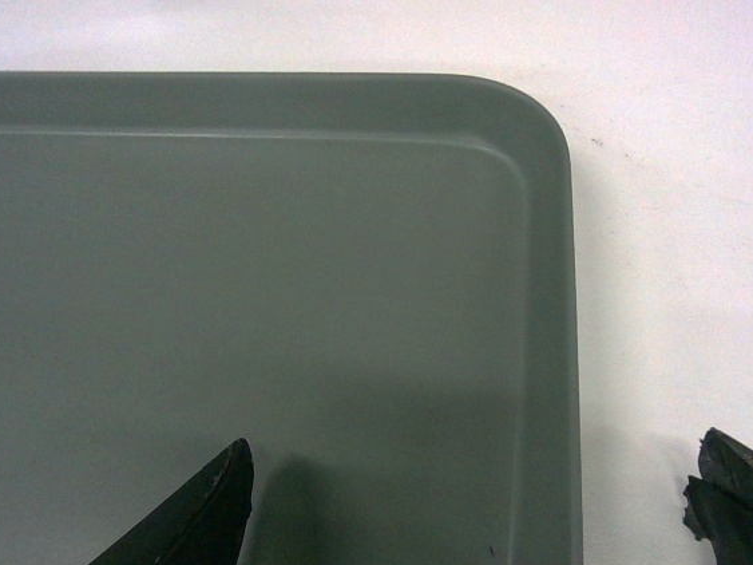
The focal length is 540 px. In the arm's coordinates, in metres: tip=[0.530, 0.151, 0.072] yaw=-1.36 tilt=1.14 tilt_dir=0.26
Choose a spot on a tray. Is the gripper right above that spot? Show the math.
Tray: at (317, 267)
Where the gripper would land: (468, 458)
Offset right in the picture ≈ -0.035 m
Offset up in the picture ≈ 0.050 m
Picture right, in the arm's axes = (cos(yaw), sin(yaw)) = (cos(-1.36), sin(-1.36)) = (0.209, -0.978)
Picture up, in the arm's axes = (-sin(yaw), cos(yaw)) = (0.978, 0.209)
Move = offset right * picture right + offset up * picture up = -0.035 * (0.209, -0.978) + 0.050 * (0.978, 0.209) = (0.042, 0.045) m
Target = tip + move = (0.530, 0.151) + (0.042, 0.045) = (0.572, 0.196) m
Length of the move = sqrt(0.042^2 + 0.045^2) = 0.062 m
Lined up (within 0.02 m)? 0.062 >= 0.02, so no
